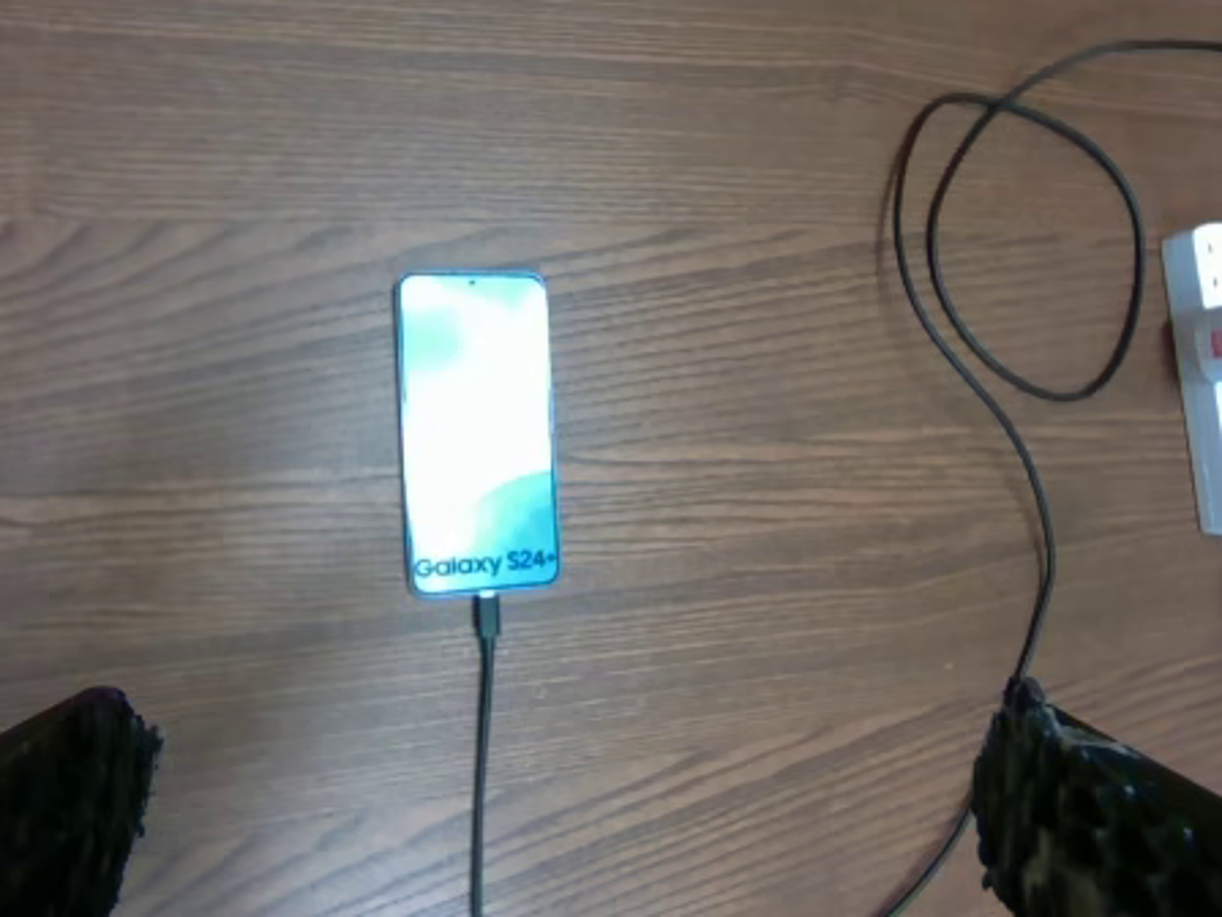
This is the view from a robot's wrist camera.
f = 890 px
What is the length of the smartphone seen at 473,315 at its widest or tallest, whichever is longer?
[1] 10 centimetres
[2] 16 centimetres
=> [2] 16 centimetres
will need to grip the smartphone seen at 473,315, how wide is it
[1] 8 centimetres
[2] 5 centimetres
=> [1] 8 centimetres
